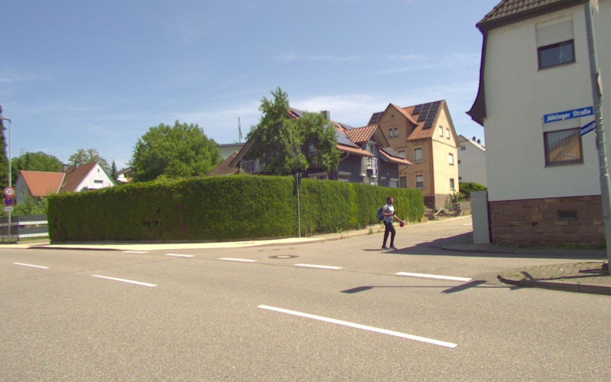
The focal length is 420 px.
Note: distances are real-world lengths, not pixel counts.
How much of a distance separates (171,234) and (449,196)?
39.9 metres

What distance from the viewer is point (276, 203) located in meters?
20.1

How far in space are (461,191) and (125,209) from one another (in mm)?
48398

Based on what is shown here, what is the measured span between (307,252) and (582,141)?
8778 mm

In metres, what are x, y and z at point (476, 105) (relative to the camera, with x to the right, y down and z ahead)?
(5.44, -2.64, 13.39)

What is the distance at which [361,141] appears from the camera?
1273 inches

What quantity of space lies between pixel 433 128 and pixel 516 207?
3782cm

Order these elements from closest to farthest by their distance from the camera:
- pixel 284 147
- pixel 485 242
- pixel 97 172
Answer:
pixel 485 242 < pixel 284 147 < pixel 97 172

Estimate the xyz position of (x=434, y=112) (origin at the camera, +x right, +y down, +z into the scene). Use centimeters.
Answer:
(1571, -927, 5119)

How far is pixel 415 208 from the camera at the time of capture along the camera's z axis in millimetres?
34356

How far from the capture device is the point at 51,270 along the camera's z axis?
11.1 m

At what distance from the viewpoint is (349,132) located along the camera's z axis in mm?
35100

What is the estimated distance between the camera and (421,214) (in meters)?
35.3

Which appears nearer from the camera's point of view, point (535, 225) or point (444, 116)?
point (535, 225)

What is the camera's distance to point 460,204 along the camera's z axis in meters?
48.0

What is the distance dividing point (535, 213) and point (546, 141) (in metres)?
2.12

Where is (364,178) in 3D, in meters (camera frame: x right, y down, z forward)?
(4.57, -0.93, 32.80)

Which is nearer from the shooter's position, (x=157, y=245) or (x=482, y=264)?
(x=482, y=264)

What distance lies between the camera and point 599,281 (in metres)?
6.44

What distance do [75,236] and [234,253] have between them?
41.8ft

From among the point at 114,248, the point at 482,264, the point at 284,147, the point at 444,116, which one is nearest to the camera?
the point at 482,264

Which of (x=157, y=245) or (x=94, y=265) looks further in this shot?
(x=157, y=245)

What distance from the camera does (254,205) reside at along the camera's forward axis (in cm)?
1937
